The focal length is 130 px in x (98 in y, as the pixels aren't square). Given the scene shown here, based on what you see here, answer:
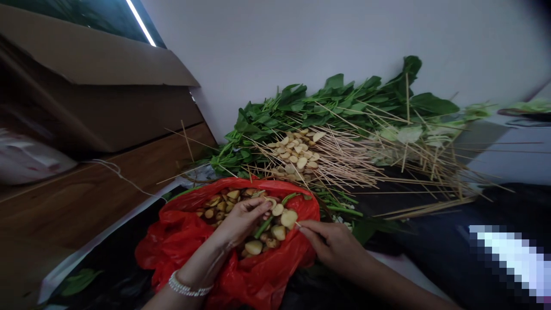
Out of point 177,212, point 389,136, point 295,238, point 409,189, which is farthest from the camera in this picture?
point 389,136

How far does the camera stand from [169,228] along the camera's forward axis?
11.73 inches

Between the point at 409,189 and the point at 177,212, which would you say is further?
the point at 409,189

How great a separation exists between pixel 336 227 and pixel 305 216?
3.77 inches

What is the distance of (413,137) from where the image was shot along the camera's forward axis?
39.0cm

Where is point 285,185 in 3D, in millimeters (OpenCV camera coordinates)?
(13, 94, 336)

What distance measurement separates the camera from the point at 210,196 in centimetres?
36.5

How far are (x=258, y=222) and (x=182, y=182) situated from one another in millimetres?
338

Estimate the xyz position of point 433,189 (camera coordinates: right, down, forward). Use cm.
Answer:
(43.1, 12.0, 37.7)

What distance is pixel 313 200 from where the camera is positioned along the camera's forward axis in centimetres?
30.3

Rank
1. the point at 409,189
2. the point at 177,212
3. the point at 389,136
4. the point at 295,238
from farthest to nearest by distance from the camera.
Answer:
the point at 389,136, the point at 409,189, the point at 177,212, the point at 295,238

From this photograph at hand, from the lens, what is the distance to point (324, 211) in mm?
322

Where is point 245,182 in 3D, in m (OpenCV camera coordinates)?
(-0.093, 0.091, 0.364)

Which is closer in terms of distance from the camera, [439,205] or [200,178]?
[439,205]

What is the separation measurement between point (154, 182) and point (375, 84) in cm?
77.7

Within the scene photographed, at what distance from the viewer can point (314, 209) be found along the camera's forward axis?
29.0 centimetres

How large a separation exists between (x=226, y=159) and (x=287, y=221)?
0.348 meters

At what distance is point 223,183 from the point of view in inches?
14.33

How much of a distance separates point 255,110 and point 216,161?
27.4 centimetres

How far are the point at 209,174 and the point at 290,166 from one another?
0.303 metres

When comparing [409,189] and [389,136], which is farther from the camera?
[389,136]

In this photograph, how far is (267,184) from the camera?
1.123 ft

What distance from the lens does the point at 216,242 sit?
0.709ft
